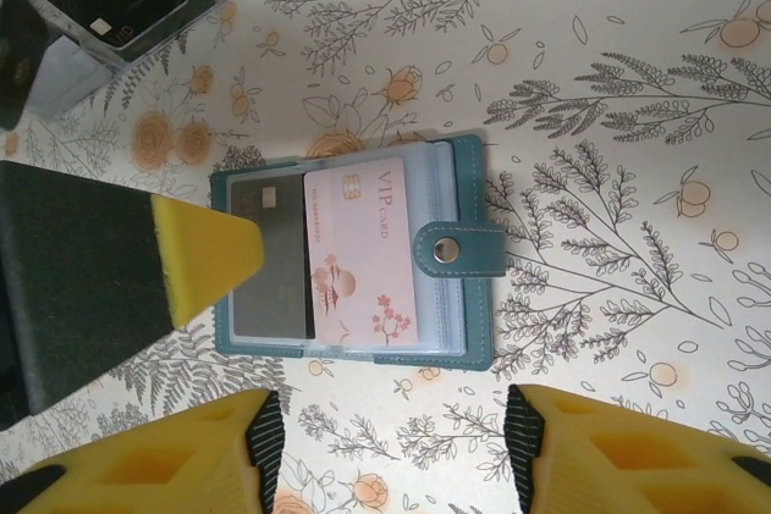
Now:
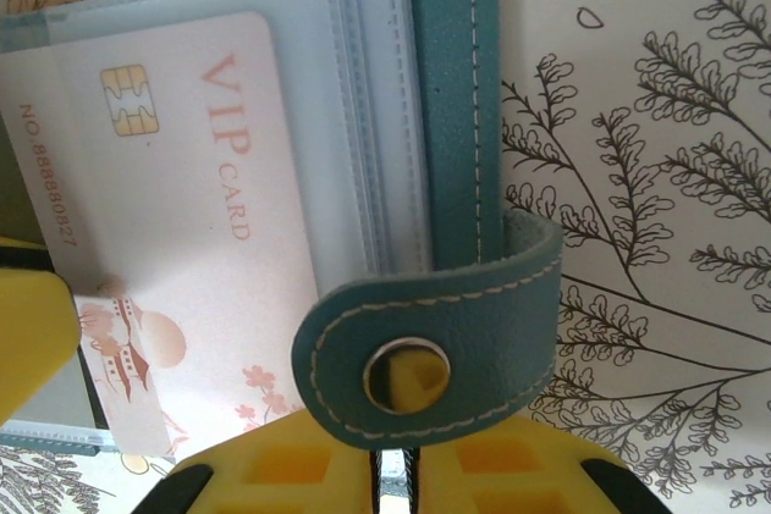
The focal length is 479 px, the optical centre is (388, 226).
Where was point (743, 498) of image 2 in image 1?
[599, 358]
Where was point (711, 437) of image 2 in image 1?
[581, 327]
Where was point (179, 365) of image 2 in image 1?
[351, 296]
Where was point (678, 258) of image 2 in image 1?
[556, 245]
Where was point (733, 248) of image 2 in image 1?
[575, 239]
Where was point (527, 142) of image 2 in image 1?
[497, 202]
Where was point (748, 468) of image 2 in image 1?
[598, 341]
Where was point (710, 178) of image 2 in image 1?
[563, 213]
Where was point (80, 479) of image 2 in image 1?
[284, 381]
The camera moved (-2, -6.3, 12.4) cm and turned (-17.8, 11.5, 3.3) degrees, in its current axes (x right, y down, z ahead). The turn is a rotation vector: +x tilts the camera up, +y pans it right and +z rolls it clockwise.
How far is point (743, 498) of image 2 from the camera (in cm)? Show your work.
In image 1: (599, 358)
Lens distortion: small
With the camera's turn undone = (599, 358) rotated by (17.8, -11.5, -3.3) degrees = (490, 194)
Disparity in y = 194 - 498 = -304 px
Pixels from centre = 194 - 226 = -32 px
Depth = (focal length * move down - pixels from centre * move ahead) / disparity = (479 * (-6.3) - (-32) * 12.4) / (-304) = (-3017.7 - (-396.8)) / (-304) = -2620.9 / (-304) = 8.6 cm
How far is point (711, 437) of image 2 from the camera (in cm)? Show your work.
In image 1: (581, 327)
Lens distortion: small
With the camera's turn undone = (581, 327) rotated by (17.8, -11.5, -3.3) degrees = (475, 167)
Disparity in y = 167 - 437 = -270 px
Pixels from centre = 167 - 226 = -59 px
Depth = (focal length * move down - pixels from centre * move ahead) / disparity = (479 * (-6.3) - (-59) * 12.4) / (-270) = (-3017.7 - (-731.6)) / (-270) = -2286.1 / (-270) = 8.5 cm
